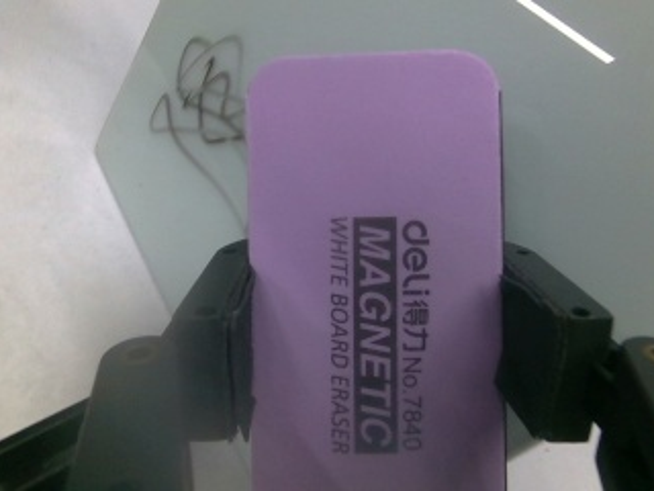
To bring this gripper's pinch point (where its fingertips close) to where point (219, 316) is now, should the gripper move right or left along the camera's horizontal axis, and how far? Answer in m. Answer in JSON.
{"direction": "left", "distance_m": 0.027}

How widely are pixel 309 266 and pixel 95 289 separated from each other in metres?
0.139

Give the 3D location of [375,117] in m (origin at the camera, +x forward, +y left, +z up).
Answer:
(0.084, -0.009, 0.024)

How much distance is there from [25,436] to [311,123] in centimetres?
6.8

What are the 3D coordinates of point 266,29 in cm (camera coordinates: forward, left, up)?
(15.3, 2.1, 7.5)

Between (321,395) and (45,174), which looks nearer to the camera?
(321,395)

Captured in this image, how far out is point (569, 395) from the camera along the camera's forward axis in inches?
2.73

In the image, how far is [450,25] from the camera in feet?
0.387

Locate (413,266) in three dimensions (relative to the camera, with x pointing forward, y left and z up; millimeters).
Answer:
(84, -16, -4)

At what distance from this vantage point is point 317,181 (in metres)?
0.085

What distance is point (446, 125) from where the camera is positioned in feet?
0.272

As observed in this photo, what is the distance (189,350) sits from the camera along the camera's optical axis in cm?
7.1

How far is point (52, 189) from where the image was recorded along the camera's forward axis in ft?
0.693

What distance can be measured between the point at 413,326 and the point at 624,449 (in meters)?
0.036

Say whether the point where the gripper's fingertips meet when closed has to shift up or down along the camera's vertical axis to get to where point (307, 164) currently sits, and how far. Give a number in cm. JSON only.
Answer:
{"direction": "up", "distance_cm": 2.2}

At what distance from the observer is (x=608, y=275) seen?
0.322ft

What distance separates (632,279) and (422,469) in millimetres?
61

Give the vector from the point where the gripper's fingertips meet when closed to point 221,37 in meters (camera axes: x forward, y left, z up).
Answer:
(0.055, 0.049, 0.085)

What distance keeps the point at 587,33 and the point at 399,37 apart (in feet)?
0.156

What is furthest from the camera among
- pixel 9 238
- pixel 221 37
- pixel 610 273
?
pixel 9 238

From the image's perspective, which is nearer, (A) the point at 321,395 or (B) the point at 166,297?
(A) the point at 321,395

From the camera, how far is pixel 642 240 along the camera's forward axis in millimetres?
94

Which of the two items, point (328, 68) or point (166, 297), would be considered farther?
point (166, 297)

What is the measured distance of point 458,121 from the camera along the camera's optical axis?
0.083 meters

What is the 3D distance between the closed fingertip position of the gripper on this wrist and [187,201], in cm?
9.9

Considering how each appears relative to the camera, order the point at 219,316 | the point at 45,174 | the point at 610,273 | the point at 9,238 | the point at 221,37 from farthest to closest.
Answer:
the point at 45,174, the point at 9,238, the point at 221,37, the point at 610,273, the point at 219,316
